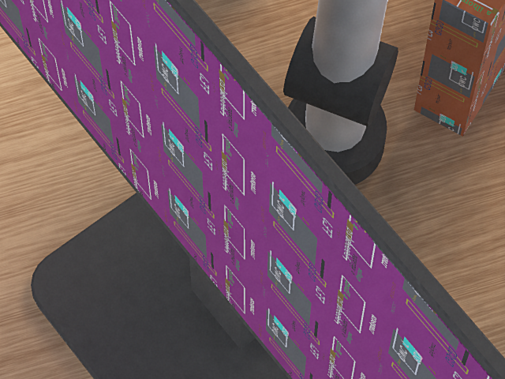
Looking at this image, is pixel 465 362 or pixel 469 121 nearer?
pixel 465 362

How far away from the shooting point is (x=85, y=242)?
1.361 metres

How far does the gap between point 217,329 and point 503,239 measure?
213 millimetres

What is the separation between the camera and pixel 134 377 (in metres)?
1.324

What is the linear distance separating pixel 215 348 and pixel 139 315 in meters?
0.058

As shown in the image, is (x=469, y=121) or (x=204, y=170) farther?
(x=469, y=121)

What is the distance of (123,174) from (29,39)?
105 mm

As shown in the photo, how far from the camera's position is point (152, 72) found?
1027 mm

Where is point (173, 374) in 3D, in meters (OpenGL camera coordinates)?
(-0.054, -0.126, -1.325)

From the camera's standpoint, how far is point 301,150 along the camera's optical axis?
2.908 feet

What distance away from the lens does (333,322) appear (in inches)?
40.41

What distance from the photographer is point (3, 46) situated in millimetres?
1430

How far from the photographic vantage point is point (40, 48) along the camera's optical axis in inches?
48.52

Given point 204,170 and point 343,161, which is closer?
point 204,170

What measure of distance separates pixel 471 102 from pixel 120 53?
0.364m

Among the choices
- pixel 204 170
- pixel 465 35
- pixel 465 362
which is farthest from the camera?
pixel 465 35

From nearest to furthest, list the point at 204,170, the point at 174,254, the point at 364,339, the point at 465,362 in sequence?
the point at 465,362
the point at 364,339
the point at 204,170
the point at 174,254

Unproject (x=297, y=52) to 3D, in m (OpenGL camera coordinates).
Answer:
(0.030, 0.089, -1.268)

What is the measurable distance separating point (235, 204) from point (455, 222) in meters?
0.362

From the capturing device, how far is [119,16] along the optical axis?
101.5cm

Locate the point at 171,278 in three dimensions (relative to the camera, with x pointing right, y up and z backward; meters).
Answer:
(-0.056, -0.062, -1.351)

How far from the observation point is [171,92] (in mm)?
1020

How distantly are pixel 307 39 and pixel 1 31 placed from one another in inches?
10.89
